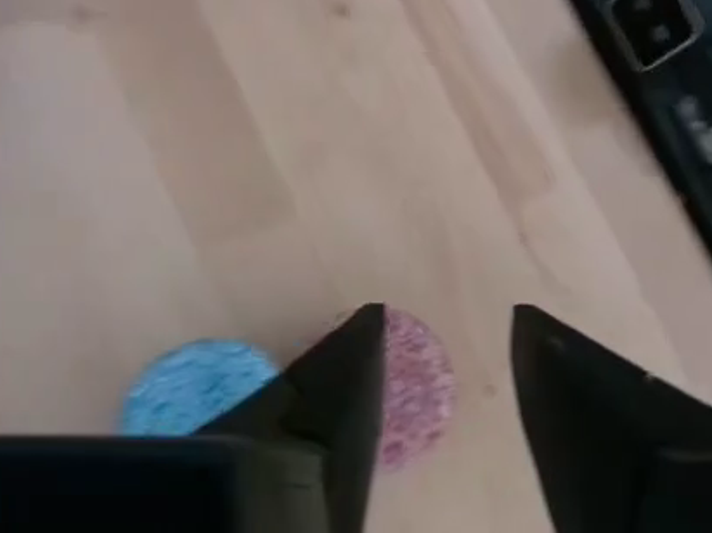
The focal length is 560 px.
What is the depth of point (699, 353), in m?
0.285
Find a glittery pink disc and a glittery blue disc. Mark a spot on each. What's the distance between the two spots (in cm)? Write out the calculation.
Glittery pink disc: pixel (416, 390), depth: about 21.2 cm
Glittery blue disc: pixel (194, 390), depth: about 20.0 cm
Gap in the image plane: about 8.0 cm
Depth gap = 21.2 - 20.0 = 1.2 cm
Distance = sqrt(gap in the image plane^2 + depth gap^2) = sqrt(8.0^2 + 1.2^2) = 8.1 cm
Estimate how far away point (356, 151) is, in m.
0.269
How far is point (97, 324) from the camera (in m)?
0.232
